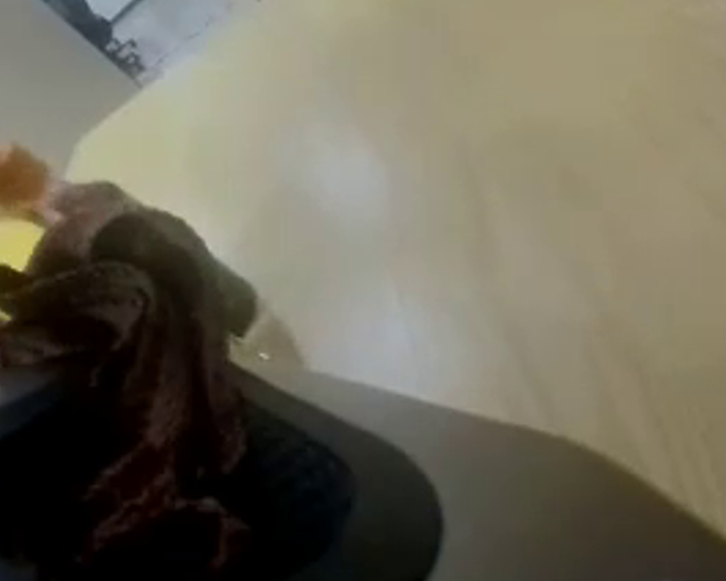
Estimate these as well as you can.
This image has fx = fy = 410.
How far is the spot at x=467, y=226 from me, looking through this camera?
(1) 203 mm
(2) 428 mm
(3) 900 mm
(1)
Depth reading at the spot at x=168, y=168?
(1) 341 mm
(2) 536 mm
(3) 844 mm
(1)
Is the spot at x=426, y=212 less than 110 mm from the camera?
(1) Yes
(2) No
(2)
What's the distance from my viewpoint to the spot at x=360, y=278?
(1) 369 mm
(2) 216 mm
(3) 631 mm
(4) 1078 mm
(2)
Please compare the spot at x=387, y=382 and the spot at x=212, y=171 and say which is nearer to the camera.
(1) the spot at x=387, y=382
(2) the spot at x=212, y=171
(1)
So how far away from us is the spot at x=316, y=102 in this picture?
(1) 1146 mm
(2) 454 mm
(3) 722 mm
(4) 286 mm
(4)
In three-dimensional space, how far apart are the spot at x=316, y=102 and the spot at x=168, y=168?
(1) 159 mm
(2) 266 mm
(1)
